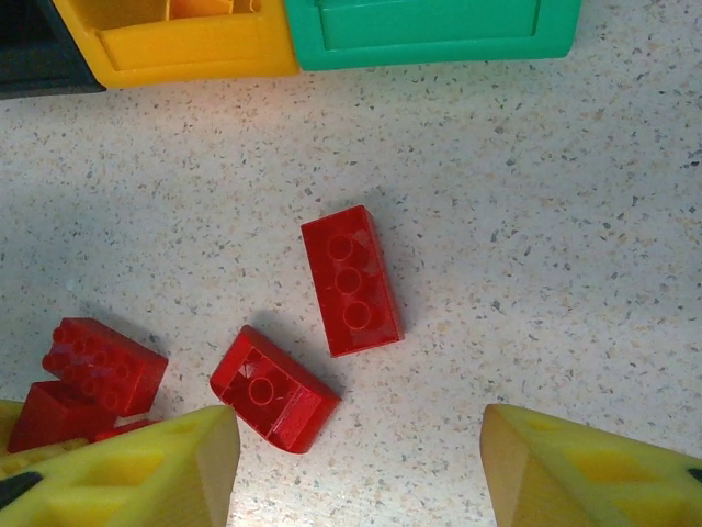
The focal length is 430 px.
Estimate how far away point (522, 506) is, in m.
0.072
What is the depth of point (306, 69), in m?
0.206
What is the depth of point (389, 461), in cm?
20.2
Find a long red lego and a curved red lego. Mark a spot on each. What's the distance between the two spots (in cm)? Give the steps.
Long red lego: pixel (351, 280), depth ≈ 19.7 cm
Curved red lego: pixel (274, 390), depth ≈ 20.0 cm
Offset across the image ≈ 6.2 cm
Depth offset = 20.0 − 19.7 = 0.3 cm
Distance = √(offset across the image² + depth offset²) = √(6.2² + 0.3²) = 6.2 cm
